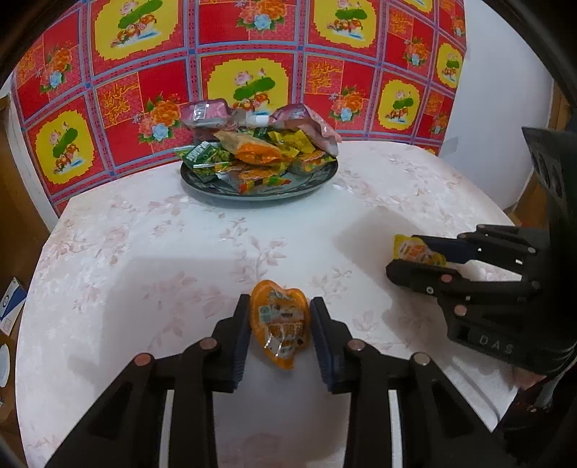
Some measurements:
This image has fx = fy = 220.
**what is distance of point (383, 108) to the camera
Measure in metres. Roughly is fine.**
0.32 m.

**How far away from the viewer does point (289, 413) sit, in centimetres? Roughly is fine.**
9 cm.

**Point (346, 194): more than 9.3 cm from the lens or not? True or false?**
True.

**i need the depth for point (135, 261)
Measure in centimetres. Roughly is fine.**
15 cm.

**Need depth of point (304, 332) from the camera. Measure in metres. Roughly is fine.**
0.11 m.

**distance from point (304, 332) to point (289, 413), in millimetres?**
44 mm.

